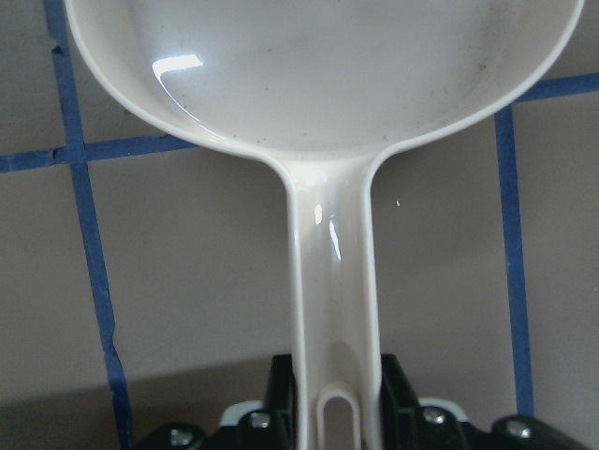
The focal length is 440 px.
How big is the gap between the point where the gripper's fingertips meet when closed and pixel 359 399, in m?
0.024

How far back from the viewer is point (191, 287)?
253 millimetres

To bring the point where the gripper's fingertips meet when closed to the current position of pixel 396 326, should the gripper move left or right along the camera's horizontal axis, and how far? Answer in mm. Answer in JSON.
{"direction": "right", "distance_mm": 44}

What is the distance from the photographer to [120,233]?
250 mm

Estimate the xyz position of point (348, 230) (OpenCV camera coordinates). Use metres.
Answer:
(0.015, 0.002, 0.142)

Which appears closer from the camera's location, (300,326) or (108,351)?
(300,326)

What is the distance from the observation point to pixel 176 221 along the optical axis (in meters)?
0.249

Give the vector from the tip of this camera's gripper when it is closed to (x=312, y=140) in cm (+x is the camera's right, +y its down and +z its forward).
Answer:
(-0.7, -9.8, 4.8)

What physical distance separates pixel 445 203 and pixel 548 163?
0.062 metres

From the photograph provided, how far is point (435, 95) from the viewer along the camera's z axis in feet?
0.668

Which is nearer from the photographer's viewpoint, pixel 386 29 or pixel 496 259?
pixel 386 29

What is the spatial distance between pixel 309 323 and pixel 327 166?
52 mm

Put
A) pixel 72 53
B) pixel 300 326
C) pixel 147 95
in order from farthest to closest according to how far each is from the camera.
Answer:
pixel 72 53
pixel 147 95
pixel 300 326

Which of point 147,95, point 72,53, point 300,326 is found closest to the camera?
point 300,326

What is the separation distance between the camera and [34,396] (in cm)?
26.0

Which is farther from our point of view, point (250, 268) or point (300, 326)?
point (250, 268)

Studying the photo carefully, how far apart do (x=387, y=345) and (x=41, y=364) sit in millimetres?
205

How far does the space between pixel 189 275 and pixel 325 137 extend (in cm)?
11.3

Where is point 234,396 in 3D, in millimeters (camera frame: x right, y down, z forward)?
(-40, 102, 260)

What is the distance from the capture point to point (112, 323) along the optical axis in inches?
10.06

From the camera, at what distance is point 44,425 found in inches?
10.33

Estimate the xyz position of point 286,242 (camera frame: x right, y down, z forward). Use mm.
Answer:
(-8, 10, 249)

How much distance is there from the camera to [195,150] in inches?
9.64

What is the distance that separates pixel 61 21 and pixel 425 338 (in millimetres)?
273

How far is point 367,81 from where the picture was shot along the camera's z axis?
8.19 inches

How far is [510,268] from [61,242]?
259 millimetres

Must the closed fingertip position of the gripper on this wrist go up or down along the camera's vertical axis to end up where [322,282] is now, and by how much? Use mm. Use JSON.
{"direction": "up", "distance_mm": 39}
